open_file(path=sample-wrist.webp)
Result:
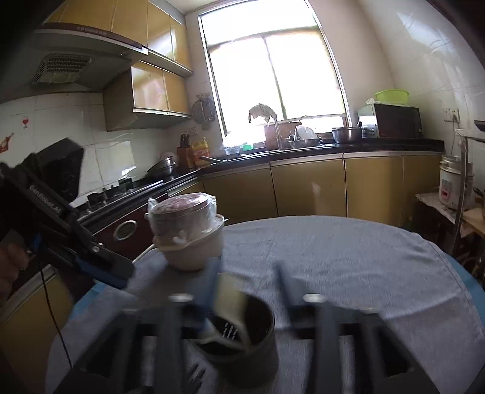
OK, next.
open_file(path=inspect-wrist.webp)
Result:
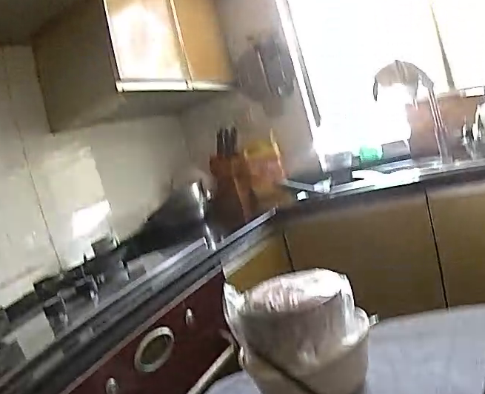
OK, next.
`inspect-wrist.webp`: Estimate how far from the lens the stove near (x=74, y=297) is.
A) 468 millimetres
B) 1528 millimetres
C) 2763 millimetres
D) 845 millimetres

D)

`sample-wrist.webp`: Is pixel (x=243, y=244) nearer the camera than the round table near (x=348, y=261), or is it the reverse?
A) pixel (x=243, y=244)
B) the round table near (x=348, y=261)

B)

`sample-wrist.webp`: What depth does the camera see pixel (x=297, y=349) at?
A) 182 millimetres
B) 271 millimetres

A)

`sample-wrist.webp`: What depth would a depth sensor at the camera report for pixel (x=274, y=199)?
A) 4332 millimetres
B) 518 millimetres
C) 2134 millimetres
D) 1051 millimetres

D)

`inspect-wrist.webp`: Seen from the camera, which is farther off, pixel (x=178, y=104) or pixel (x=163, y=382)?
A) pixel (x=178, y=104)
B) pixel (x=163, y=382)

A)

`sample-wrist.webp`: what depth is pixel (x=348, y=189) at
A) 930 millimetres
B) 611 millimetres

A)

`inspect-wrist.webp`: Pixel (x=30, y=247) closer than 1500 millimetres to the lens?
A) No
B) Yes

B)

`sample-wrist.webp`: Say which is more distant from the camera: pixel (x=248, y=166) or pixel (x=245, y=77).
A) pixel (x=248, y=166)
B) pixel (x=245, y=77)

B)

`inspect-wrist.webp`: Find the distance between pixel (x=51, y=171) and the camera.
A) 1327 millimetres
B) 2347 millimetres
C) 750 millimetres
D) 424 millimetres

A)

